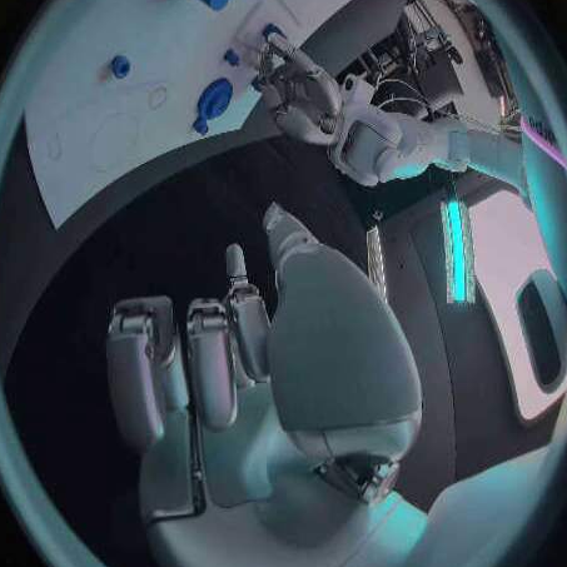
<question>Distance of the point at column 172, row 122 from the lens in centimetres?</question>
<answer>Around 15.7 cm.</answer>
<question>What's the camera's distance to the point at column 158, row 124 in centimetres?</question>
<answer>Around 14.0 cm.</answer>
<question>From this vantage point, how far off is the point at column 203, row 130 in centimetres?</question>
<answer>Around 20.5 cm.</answer>
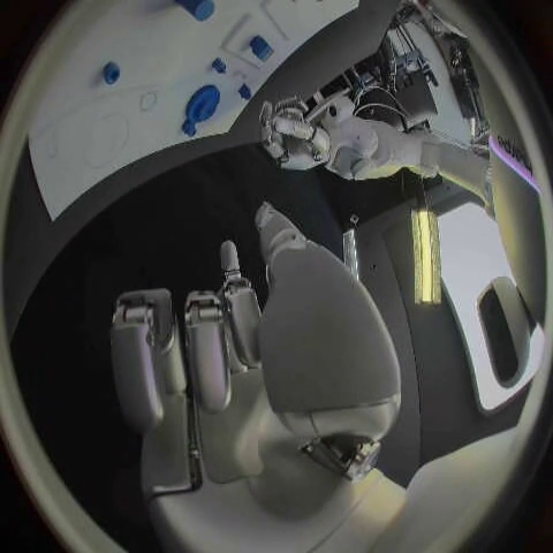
<question>Distance of the point at column 176, row 126 from the lens in centimetres?</question>
<answer>Around 17.7 cm.</answer>
<question>What's the camera's distance to the point at column 224, row 113 in centimetres?</question>
<answer>Around 24.6 cm.</answer>
<question>From this vantage point, how far off is the point at column 197, row 111 in centimetres?</question>
<answer>Around 17.2 cm.</answer>
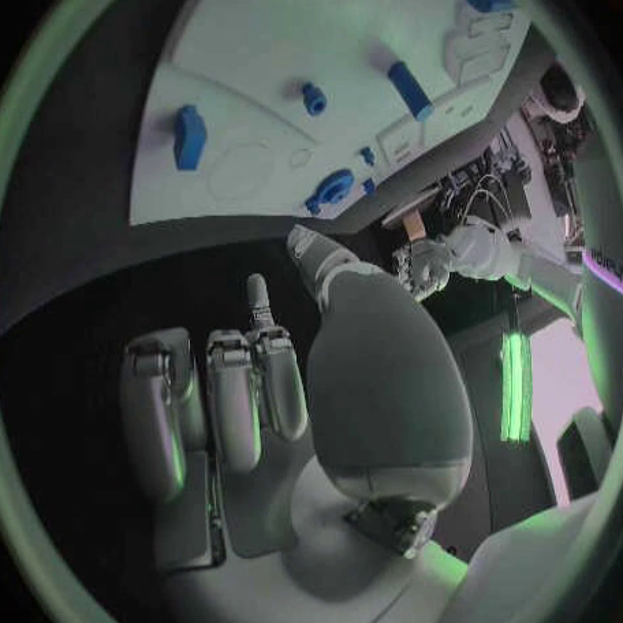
<question>Distance of the point at column 448, row 324 from the lens in centimetres?</question>
<answer>Around 247.3 cm.</answer>
<question>What's the camera's distance to the point at column 262, row 156 in centimetres?</question>
<answer>Around 13.7 cm.</answer>
<question>From this vantage point, how far off is the point at column 160, row 200 in centimetres?</question>
<answer>Around 11.0 cm.</answer>
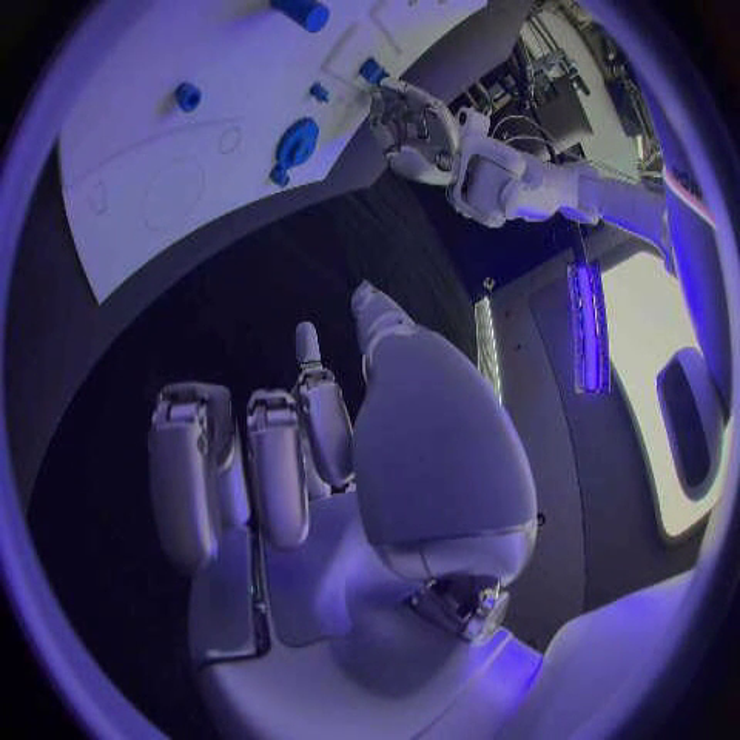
<question>Distance of the point at column 261, row 156 from the lens in centimetres?</question>
<answer>Around 16.7 cm.</answer>
<question>What's the camera's distance to the point at column 236, row 171 in centimetres?</question>
<answer>Around 15.5 cm.</answer>
<question>From this vantage point, how far off is the point at column 292, row 148 in centimetres?</question>
<answer>Around 18.1 cm.</answer>
